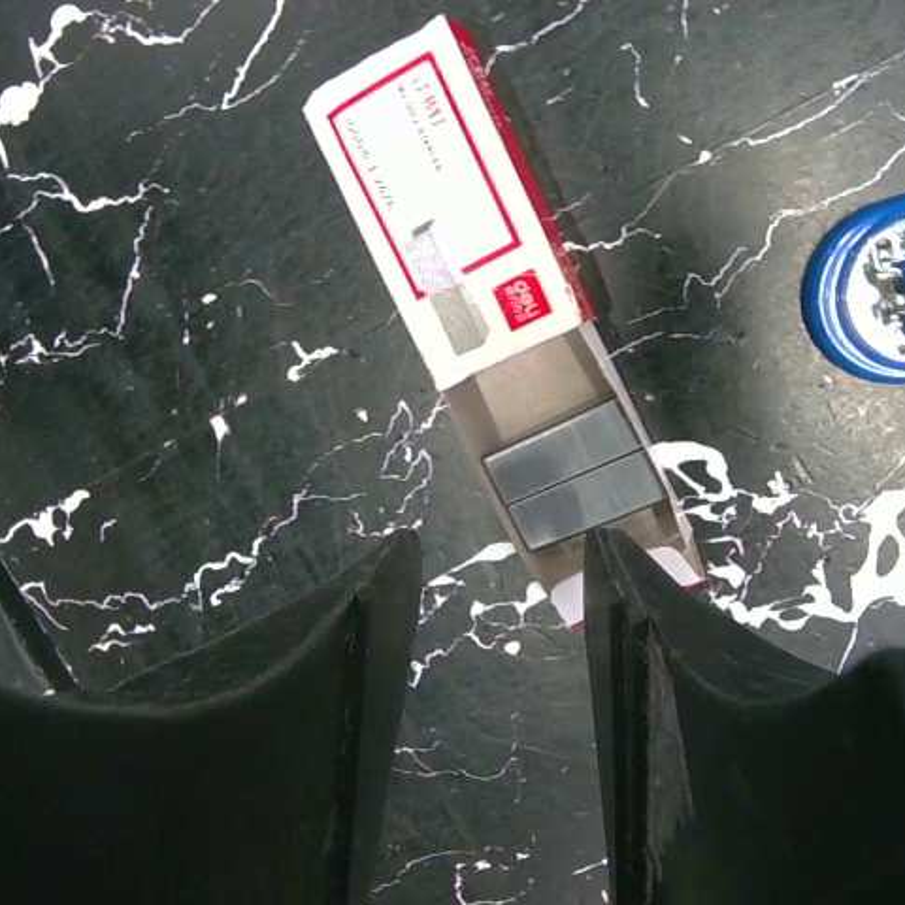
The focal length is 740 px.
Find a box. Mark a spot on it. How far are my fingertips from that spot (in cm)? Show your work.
Where the fingertips would meet: at (502, 543), depth ≈ 14.9 cm
Box: at (413, 131), depth ≈ 15.2 cm
Ahead = object depth - fingertip depth = 15.2 - 14.9 = 0.3 cm
Right of the fingertips ≈ -1.8 cm
Down from the fingertips ≈ -8.4 cm
Distance = √(ahead² + right² + down²) = √(0.3² + (-1.8)² + (-8.4)²) = 8.6 cm
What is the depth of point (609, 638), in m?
0.104
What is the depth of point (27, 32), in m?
0.185
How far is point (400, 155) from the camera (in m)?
0.154
